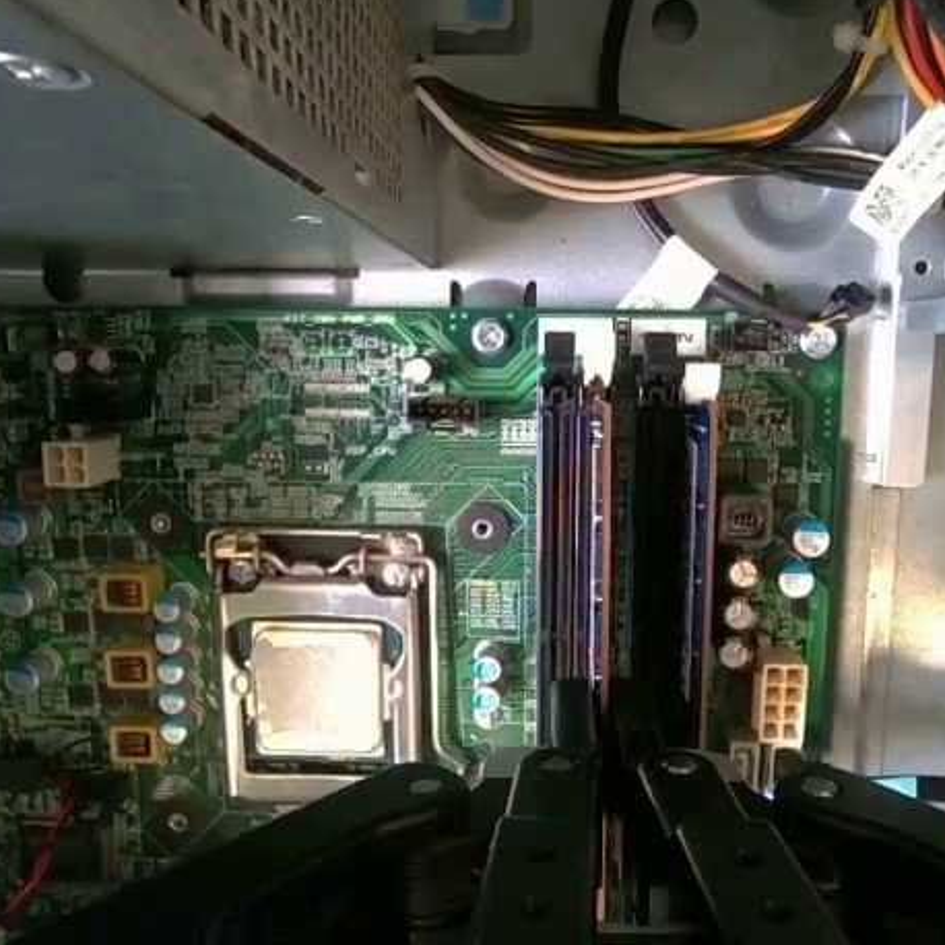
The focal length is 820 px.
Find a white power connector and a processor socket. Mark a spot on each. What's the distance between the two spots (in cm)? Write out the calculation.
White power connector: pixel (776, 698), depth ~ 18.0 cm
Processor socket: pixel (316, 692), depth ~ 18.9 cm
Offset in the image plane ~ 10.4 cm
Depth offset = 18.9 - 18.0 = 0.9 cm
Distance = sqrt(offset in the image plane**2 + depth offset**2) = sqrt(10.4**2 + 0.9**2) = 10.4 cm
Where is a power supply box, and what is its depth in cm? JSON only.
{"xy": [145, 100], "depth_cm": 5.9}
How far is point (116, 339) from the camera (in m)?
0.184
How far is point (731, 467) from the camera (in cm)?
18.3
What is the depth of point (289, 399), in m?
0.185
